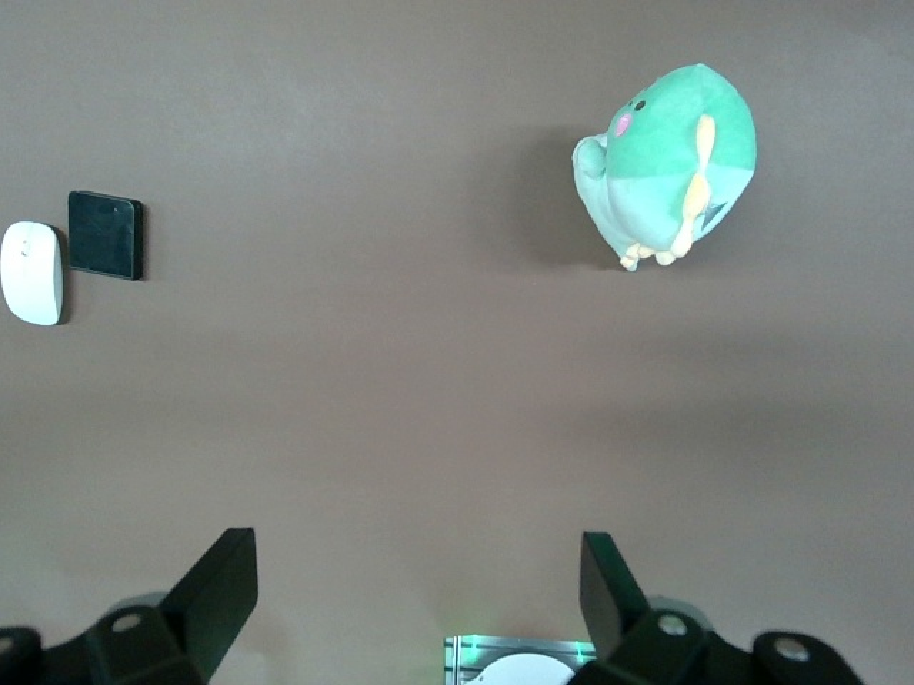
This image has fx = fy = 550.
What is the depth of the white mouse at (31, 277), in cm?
60.5
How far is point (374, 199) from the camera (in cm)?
56.7
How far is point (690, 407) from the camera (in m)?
0.599
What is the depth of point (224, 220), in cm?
58.2
